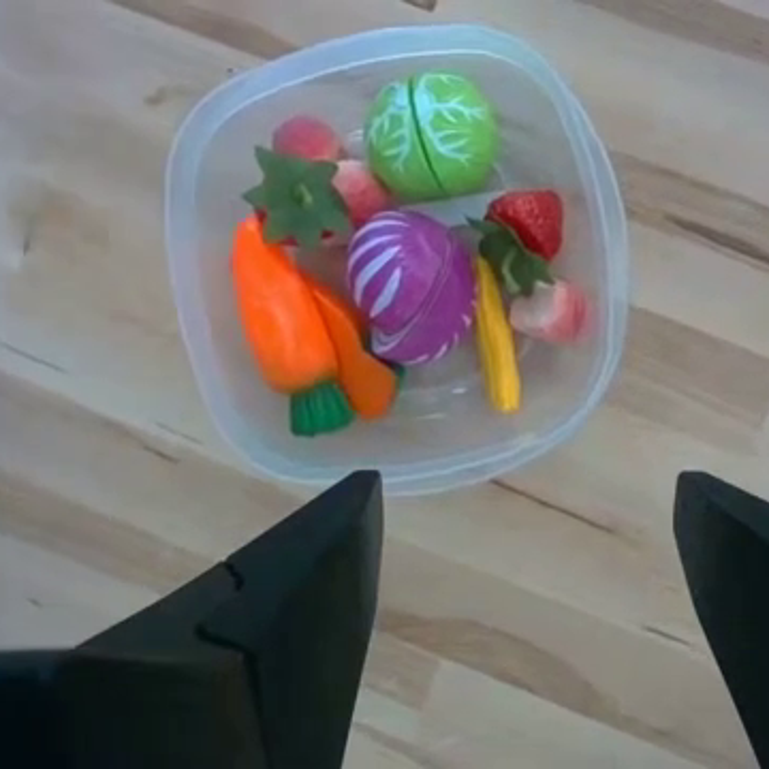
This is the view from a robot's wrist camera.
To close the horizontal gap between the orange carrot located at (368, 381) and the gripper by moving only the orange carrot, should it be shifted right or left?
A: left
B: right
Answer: B
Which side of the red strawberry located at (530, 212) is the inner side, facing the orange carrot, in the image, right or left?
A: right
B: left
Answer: B
